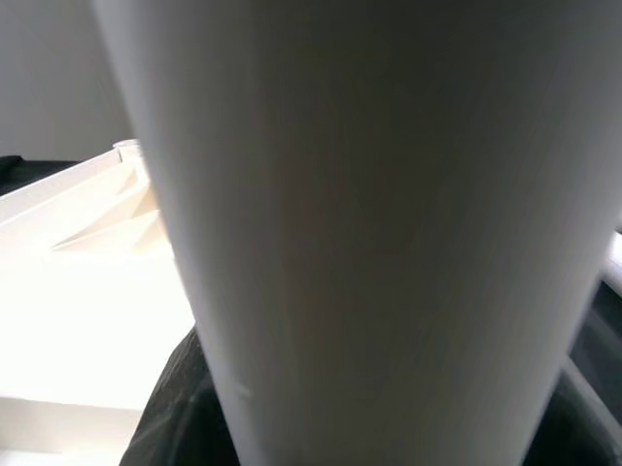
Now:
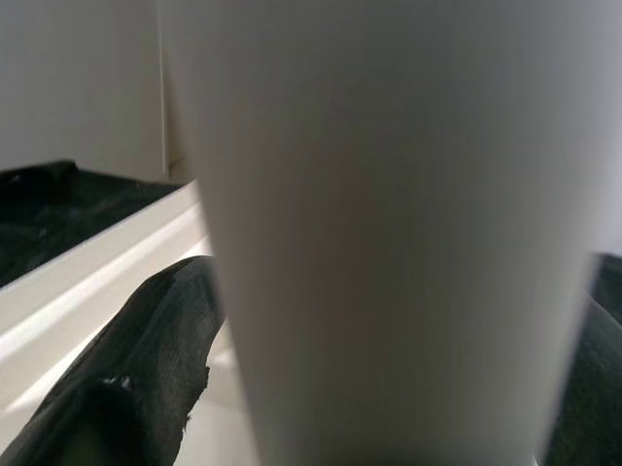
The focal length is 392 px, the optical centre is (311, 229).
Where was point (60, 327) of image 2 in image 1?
out of view
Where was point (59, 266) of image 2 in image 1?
out of view
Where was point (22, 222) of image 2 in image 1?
out of view
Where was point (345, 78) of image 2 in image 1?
out of view
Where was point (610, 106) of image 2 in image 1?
out of view
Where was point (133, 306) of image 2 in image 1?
on the gripper
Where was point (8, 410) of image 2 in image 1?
out of view
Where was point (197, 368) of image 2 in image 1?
on the gripper
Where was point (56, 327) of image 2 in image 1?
out of view
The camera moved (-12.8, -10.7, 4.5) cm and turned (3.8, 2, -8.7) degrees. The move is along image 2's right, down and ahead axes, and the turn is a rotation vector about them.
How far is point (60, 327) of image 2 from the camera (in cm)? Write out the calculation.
In image 1: out of view, so can't triangulate
Depth ≈ 24.3 cm
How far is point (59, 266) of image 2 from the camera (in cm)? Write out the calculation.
In image 1: out of view, so can't triangulate
Depth ≈ 28.3 cm
